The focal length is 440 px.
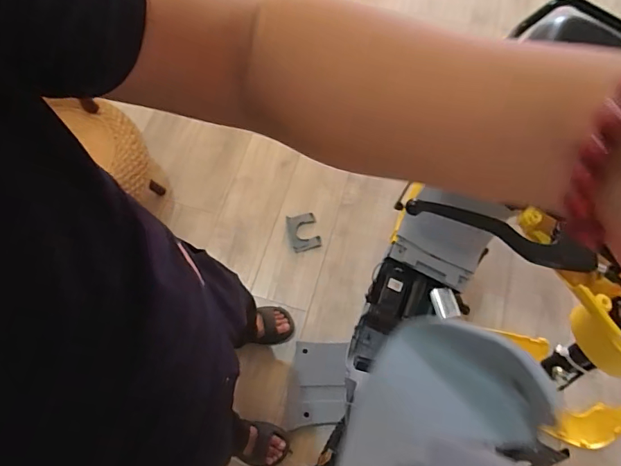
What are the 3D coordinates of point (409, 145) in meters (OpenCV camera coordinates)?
(0.049, -0.044, 0.220)

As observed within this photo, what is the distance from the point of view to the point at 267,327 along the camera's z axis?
132.9 centimetres

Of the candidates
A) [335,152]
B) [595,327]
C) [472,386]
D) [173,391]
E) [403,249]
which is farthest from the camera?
[403,249]

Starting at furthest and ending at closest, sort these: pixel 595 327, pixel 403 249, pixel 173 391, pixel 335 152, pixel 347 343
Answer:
pixel 347 343 → pixel 403 249 → pixel 595 327 → pixel 173 391 → pixel 335 152

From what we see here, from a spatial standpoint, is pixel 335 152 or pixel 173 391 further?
pixel 173 391

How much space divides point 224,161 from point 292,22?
136.3 centimetres

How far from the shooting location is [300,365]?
1.336m

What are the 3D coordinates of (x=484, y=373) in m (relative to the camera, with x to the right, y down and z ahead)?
(0.090, 0.073, 0.227)

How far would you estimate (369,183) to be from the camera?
147.8 cm

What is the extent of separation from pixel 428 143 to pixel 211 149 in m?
1.465

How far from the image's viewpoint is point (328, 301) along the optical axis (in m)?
1.390

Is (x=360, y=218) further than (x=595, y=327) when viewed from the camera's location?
Yes

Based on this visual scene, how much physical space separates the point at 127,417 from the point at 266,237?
1108mm

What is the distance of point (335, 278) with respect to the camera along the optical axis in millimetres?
1421

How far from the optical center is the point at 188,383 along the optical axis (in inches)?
16.43

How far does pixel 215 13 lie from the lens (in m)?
0.246

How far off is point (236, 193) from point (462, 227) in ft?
2.564

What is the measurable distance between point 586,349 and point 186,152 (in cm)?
137.6

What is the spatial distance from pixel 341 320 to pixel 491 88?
1.232 meters

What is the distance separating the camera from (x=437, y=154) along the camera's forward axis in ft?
0.685

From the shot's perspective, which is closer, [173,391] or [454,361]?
[454,361]

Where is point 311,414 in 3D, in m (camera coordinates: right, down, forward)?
(0.002, 0.530, 1.277)

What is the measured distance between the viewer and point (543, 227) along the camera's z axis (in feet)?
1.493
